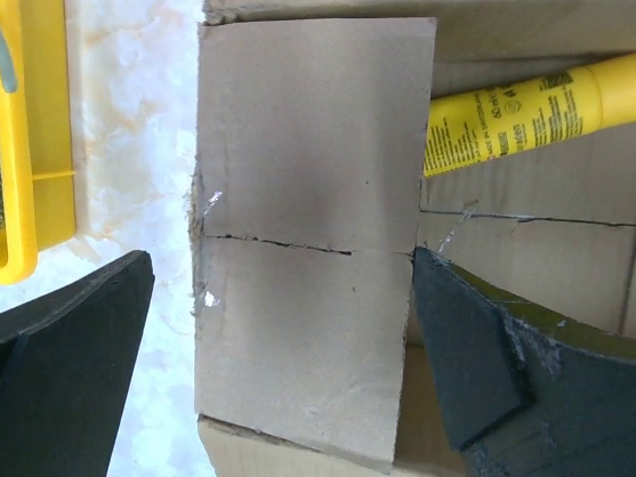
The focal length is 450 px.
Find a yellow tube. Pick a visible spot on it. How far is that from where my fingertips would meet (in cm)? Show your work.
Where the fingertips would meet: at (279, 261), depth: about 14.9 cm
Yellow tube: at (494, 122), depth: about 19.9 cm
Ahead = object depth - fingertip depth = 19.9 - 14.9 = 5.0 cm
Right of the fingertips: about 9.7 cm
Down from the fingertips: about -5.6 cm
Total distance = sqrt(ahead^2 + right^2 + down^2) = sqrt(5.0^2 + 9.7^2 + (-5.6)^2) = 12.3 cm
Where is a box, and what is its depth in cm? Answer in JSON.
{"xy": [314, 386], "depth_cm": 16.0}
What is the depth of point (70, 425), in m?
0.093
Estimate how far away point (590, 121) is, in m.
0.195
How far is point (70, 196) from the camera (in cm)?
30.6
